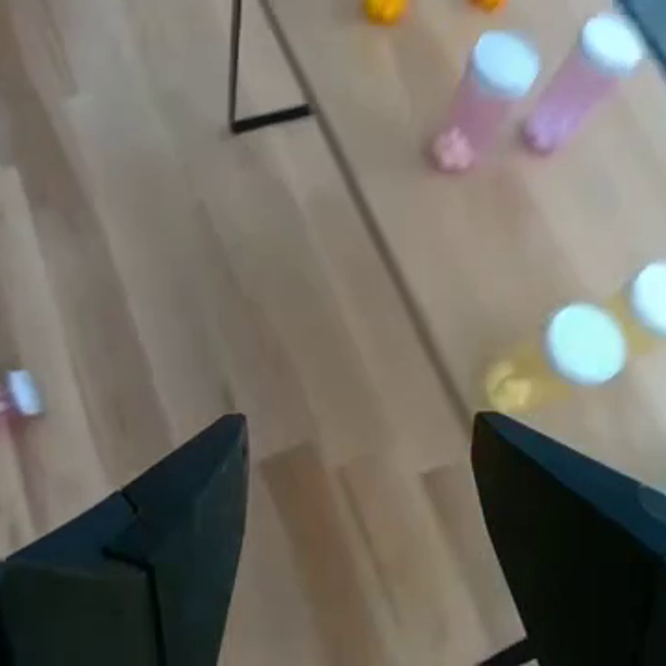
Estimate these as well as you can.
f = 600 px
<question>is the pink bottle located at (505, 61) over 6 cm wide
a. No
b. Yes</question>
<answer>a. No</answer>
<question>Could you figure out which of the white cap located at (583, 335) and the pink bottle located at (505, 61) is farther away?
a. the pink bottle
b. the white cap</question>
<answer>a. the pink bottle</answer>
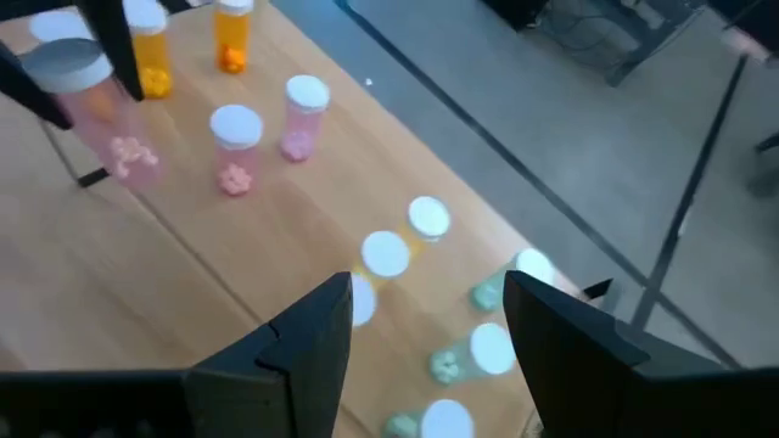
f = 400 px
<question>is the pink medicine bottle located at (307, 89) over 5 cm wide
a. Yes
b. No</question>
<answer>b. No</answer>
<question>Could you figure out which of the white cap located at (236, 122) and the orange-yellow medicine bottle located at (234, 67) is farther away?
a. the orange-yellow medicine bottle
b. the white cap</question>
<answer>a. the orange-yellow medicine bottle</answer>
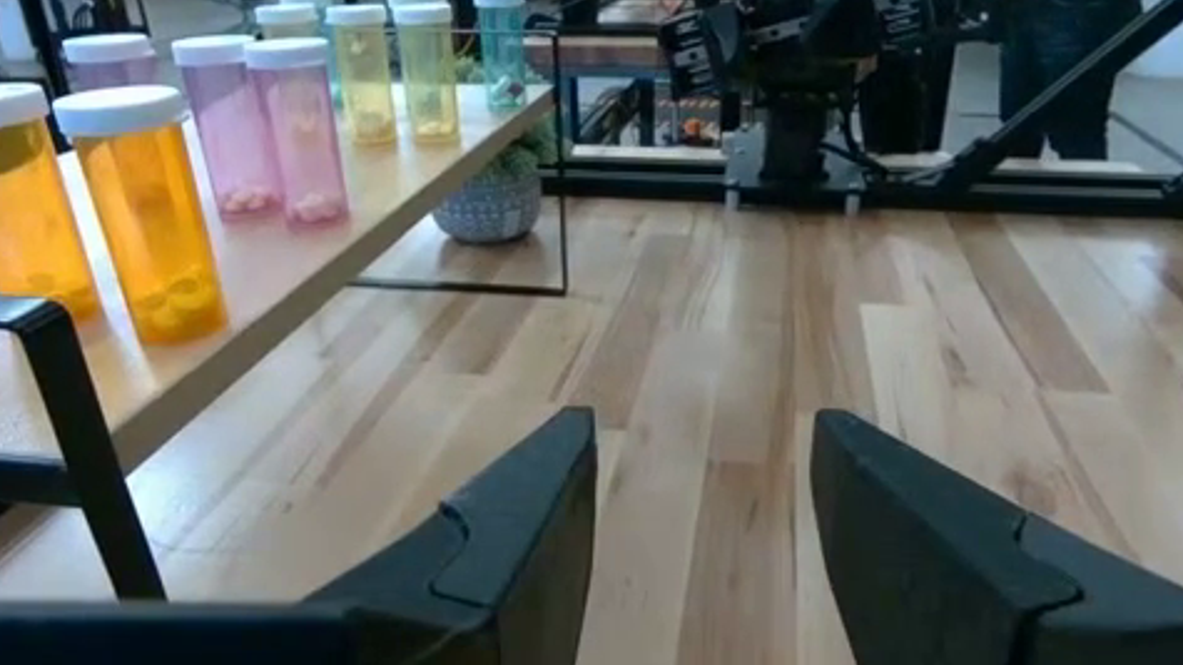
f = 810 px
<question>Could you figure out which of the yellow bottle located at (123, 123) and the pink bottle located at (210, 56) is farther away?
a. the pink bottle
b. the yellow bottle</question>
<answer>a. the pink bottle</answer>
